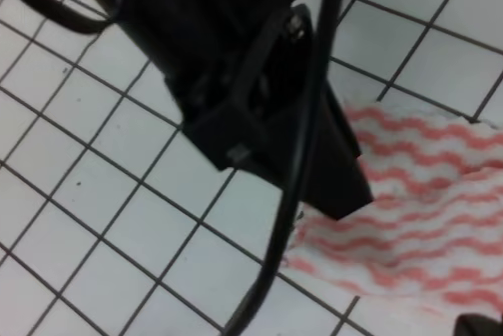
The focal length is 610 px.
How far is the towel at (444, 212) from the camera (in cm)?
29.9
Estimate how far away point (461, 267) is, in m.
0.273
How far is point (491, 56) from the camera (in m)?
0.313
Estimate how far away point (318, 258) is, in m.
0.297
